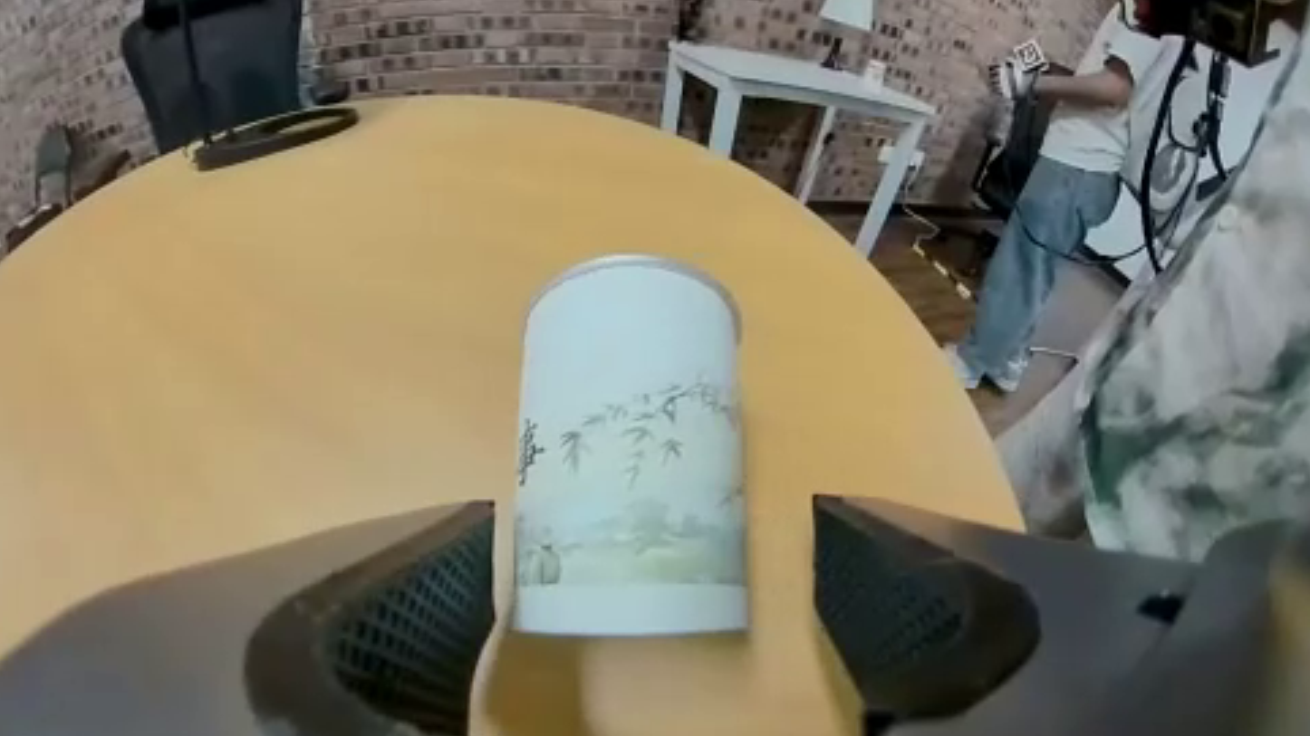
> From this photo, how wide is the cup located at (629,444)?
About 5.6 centimetres, judging by the image.
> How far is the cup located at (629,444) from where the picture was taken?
Roughly 8.9 centimetres from the viewpoint.
